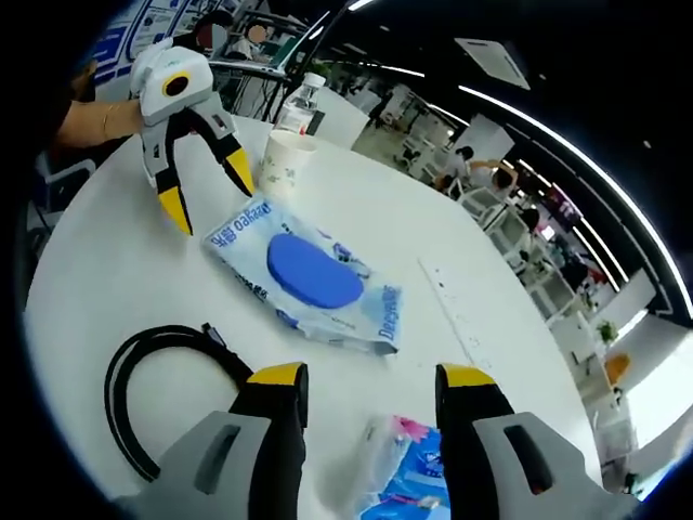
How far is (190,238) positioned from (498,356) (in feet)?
1.556

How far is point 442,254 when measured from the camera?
18.44 inches

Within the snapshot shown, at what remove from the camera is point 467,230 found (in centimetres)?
73.5

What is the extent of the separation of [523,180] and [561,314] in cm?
236.1

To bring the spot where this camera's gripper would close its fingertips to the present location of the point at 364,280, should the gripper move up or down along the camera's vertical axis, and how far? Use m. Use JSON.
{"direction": "up", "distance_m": 0.037}

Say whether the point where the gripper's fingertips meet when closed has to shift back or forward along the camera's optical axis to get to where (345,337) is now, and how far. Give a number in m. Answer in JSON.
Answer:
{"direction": "forward", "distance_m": 0.061}

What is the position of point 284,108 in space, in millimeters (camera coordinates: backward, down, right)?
(-277, -239, -127)

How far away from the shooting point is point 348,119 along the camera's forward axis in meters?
1.833

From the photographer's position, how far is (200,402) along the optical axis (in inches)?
4.13

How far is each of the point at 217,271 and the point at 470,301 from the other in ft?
1.329

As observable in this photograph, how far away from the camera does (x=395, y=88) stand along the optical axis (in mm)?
3939

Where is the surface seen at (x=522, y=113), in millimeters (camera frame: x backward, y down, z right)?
(-2648, -2641, 2722)

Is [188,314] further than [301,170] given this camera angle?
No

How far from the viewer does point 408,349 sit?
0.244 metres

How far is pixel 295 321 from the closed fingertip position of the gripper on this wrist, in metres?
0.085

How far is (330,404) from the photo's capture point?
159mm

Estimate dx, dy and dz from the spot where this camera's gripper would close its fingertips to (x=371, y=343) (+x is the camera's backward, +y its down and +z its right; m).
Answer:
(-0.072, 0.017, -0.007)

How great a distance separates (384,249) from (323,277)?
15.5cm

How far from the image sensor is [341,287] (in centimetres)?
22.9

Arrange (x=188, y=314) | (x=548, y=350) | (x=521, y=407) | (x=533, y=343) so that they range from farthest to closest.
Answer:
1. (x=548, y=350)
2. (x=533, y=343)
3. (x=521, y=407)
4. (x=188, y=314)

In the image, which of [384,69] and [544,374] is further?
[384,69]

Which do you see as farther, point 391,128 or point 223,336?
point 391,128

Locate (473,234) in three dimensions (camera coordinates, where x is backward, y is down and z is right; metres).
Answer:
(-0.754, -0.106, 0.383)

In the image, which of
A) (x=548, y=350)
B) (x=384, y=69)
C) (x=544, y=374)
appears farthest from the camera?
(x=384, y=69)

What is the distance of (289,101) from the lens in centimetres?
27.3

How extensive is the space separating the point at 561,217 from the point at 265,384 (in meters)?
3.618

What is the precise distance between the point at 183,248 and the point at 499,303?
593 mm
